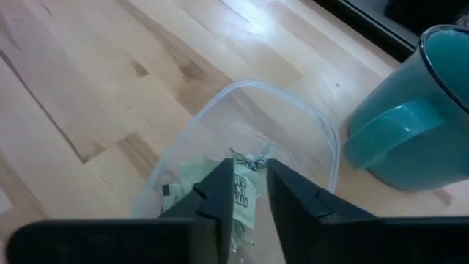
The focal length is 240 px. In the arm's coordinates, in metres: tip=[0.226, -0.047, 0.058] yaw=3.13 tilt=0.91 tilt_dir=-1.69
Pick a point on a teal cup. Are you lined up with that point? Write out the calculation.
Teal cup: pixel (407, 142)
Where the gripper would land if lowered vertically: (232, 210)
Gap right in the picture: about 0.115 m
Gap up in the picture: about 0.038 m
Picture right, in the arm's axes = (cos(yaw), sin(yaw)) = (cos(3.13), sin(3.13)) = (-1.000, 0.012)
Picture up, in the arm's axes = (-sin(yaw), cos(yaw)) = (-0.012, -1.000)
Move = gap right * picture right + gap up * picture up = 0.115 * (-1.000, 0.012) + 0.038 * (-0.012, -1.000) = (-0.115, -0.037) m
Target = tip + move = (0.226, -0.047) + (-0.115, -0.037) = (0.111, -0.084) m
Distance to move = sqrt((-0.115)^2 + (-0.037)^2) = 0.121 m
Lined up (within 0.02 m)? 0.121 >= 0.02, so no
